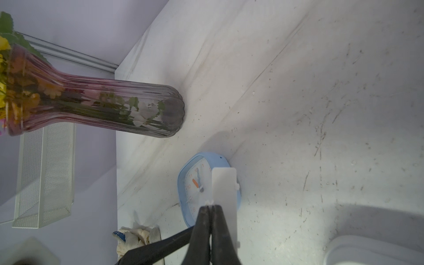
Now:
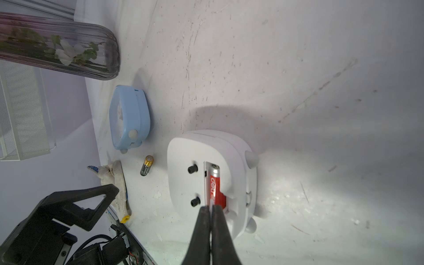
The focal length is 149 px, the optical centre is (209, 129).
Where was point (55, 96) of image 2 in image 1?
[83, 145]
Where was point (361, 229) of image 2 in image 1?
out of view
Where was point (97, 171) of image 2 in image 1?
[124, 240]
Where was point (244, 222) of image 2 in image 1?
out of view
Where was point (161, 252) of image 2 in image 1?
out of view
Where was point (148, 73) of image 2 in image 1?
[236, 139]
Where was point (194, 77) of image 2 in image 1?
[333, 158]
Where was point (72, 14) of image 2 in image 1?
[114, 68]
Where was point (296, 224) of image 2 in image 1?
out of view
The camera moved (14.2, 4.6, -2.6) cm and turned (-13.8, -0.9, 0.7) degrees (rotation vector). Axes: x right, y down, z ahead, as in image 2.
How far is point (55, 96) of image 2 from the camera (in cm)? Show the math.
Same point in image 1: (83, 145)
Lens distortion: small
Without the rotation = (83, 145) rotated by (13.8, 0.9, -0.7) degrees = (87, 110)
Disparity in x = 87 − 55 = 32 px
Pixels from centre = 87 − 209 = -122 px
Depth = (focal length × move right − pixels from centre × move ahead) ÷ disparity = (149 × 14.2 − (-122) × (-2.6)) ÷ 32 = (2115.8 − 317.2) ÷ 32 = 1798.6 ÷ 32 = 56.2 cm
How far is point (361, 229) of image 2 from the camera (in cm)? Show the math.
Same point in image 1: out of view, so can't triangulate
Depth ≈ 9.3 cm
